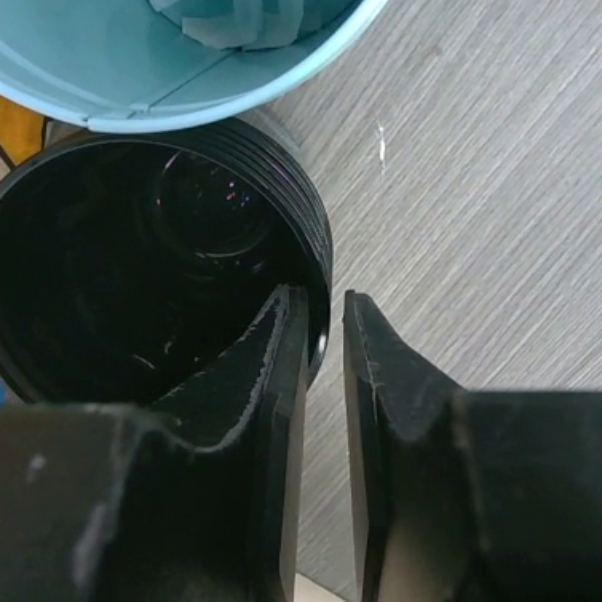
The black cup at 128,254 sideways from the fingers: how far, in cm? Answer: Left: 6.4 cm
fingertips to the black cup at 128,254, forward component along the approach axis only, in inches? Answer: 1.7 in
